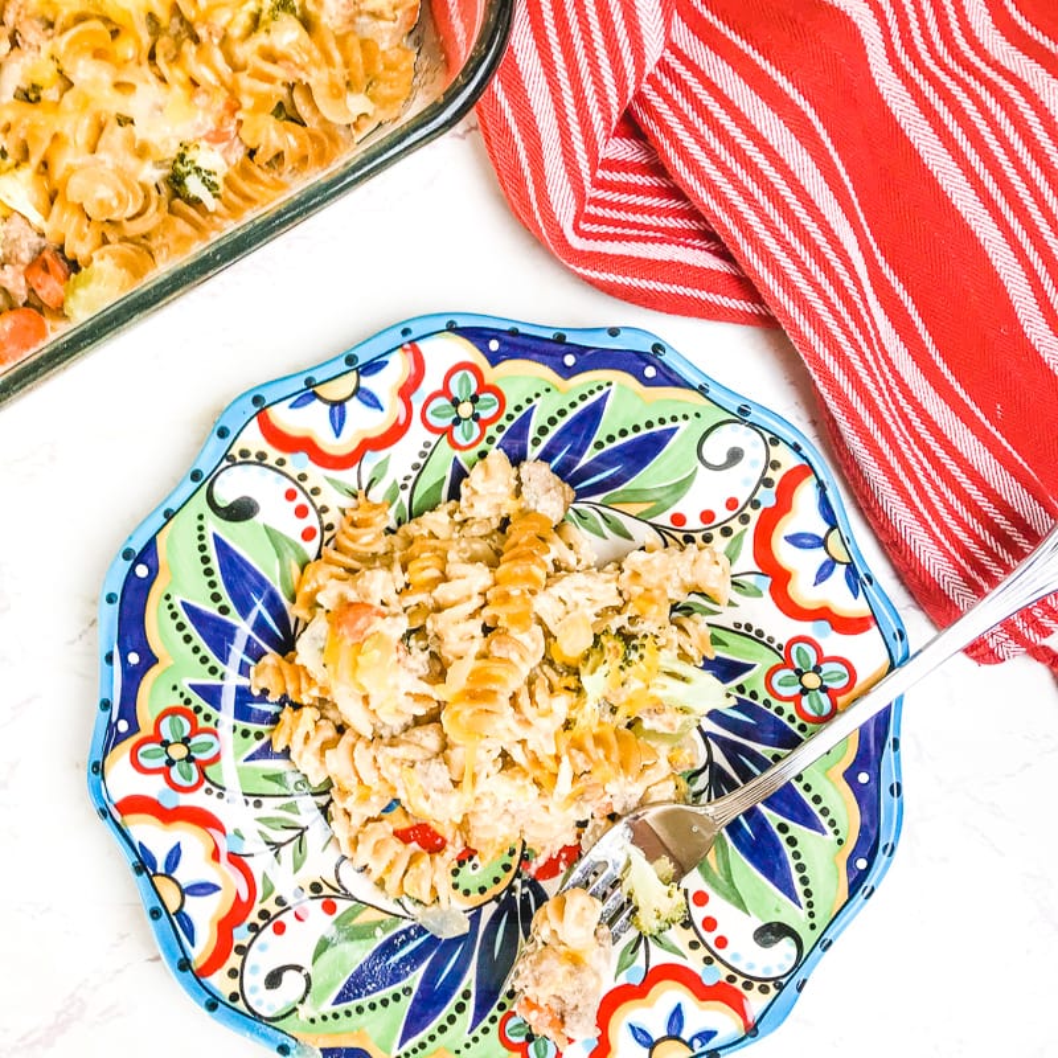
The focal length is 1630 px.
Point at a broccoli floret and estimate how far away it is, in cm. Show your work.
Position in the image: (652, 893)
Endpoints: (634, 845), (667, 929)
Size in pixels = √((667 − 634)² + (929 − 845)²) = 90 px
Real size ≈ 2.6 cm
Depth = focal length × real size / size in pixels = 1630 × 2.6 / 90 = 47.1 cm
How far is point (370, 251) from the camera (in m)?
0.481
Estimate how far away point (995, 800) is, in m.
0.520
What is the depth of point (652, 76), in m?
0.482
